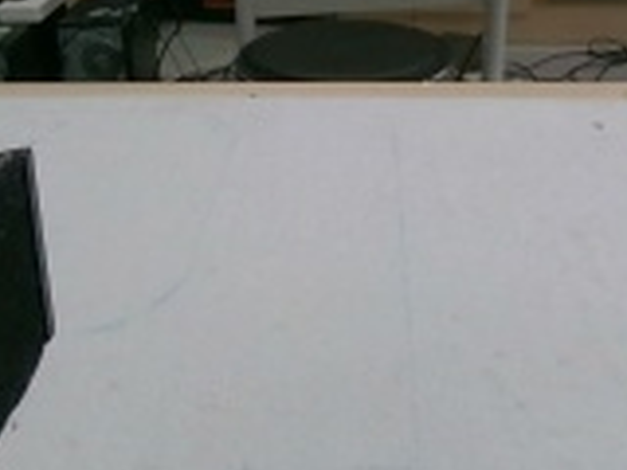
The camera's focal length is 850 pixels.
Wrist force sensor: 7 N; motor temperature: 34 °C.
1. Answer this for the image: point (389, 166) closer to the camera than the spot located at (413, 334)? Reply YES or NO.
NO
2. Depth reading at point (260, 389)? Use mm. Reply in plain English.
Approximately 235 millimetres.
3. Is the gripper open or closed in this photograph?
This cannot be determined, because only one dark part that may belong to the gripper is visible at the left edge.
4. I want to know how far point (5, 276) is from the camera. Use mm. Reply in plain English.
The camera is 90 millimetres from point (5, 276).
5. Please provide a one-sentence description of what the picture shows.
The picture shows a mostly empty, pale surface with faint bluish lines, a dark angular object at the left edge, and a round dark seat-like item and cables in the background.
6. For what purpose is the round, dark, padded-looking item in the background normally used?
It appears to be the seat of a stool, which is normally used for sitting.
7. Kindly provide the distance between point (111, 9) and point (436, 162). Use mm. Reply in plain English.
I'd say 1591 millimetres.
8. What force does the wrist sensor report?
7 N.
